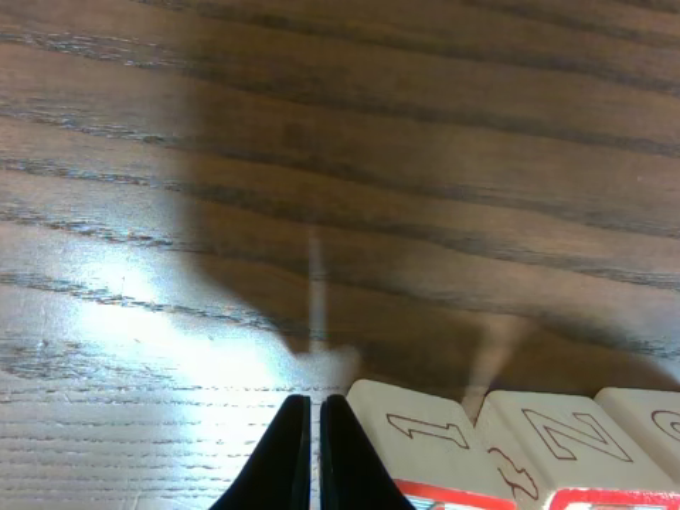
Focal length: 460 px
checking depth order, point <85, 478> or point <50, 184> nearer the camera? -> Point <50, 184>
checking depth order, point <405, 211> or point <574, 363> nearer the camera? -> Point <405, 211>
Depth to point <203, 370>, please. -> Around 10.4 centimeters
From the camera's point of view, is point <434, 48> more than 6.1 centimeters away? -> Yep
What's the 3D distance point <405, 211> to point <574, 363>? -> Around 6.2 centimeters
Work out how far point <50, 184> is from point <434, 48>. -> Around 7.7 centimeters
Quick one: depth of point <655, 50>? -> Around 9.3 centimeters
